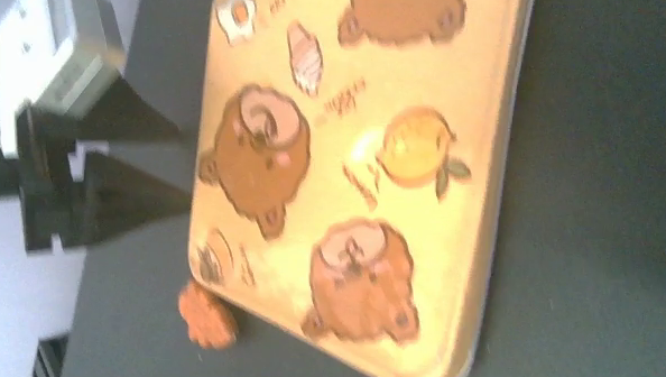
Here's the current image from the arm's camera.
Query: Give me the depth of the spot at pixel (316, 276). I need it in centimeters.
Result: 22.2 cm
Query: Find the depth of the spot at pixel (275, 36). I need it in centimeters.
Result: 25.4 cm
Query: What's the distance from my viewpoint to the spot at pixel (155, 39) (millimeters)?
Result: 370 mm
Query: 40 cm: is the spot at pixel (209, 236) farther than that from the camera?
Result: nope
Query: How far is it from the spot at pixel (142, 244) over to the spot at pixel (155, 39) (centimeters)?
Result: 16.0 cm
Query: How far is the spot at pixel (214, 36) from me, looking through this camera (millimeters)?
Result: 292 mm
